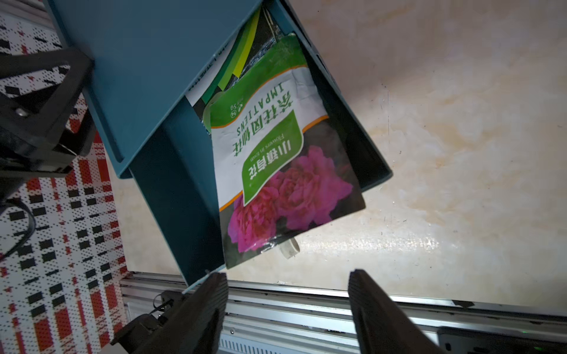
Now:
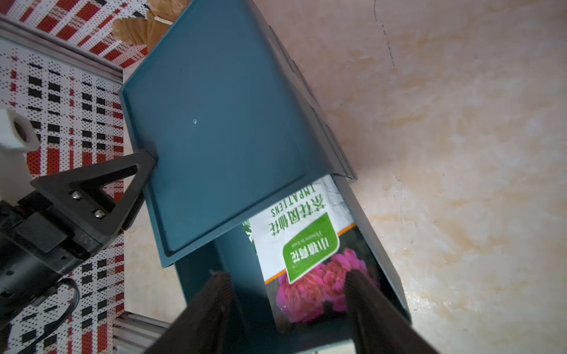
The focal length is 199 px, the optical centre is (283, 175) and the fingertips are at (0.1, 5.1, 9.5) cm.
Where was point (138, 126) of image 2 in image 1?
[67, 26]
